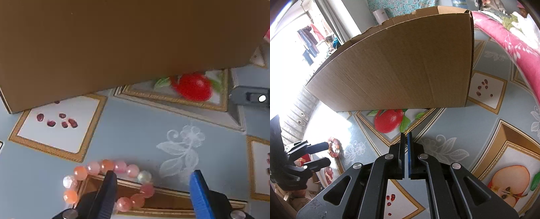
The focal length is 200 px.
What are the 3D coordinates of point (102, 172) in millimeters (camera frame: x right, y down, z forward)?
(-23, 43, 137)

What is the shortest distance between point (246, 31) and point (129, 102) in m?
0.152

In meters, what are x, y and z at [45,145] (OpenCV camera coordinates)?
(-0.069, 0.027, 0.145)

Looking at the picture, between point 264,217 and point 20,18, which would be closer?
point 20,18

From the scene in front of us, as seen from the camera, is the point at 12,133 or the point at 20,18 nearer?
the point at 20,18

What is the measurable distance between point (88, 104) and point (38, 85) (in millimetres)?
48

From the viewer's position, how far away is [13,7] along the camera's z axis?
9.1cm

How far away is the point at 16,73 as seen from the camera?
0.421ft

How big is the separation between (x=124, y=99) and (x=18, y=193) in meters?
0.119

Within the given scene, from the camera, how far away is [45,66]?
13.6cm

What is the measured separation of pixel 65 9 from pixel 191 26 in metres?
0.105

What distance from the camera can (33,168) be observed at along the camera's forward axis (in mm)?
132

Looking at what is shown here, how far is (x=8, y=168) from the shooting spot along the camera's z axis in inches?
5.02

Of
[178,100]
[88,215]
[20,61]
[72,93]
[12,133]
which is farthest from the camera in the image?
[178,100]

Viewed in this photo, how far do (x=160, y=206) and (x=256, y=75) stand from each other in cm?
23.3

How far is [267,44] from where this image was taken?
0.317m

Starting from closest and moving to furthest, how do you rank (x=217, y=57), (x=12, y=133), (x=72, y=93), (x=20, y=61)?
(x=20, y=61) < (x=12, y=133) < (x=72, y=93) < (x=217, y=57)

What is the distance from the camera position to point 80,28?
0.407 ft

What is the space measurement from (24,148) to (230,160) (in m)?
0.172

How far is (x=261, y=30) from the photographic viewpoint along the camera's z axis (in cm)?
20.2

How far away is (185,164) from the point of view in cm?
15.3

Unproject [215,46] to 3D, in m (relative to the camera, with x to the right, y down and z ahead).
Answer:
(0.084, -0.068, 0.197)

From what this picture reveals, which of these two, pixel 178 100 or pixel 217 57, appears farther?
pixel 217 57
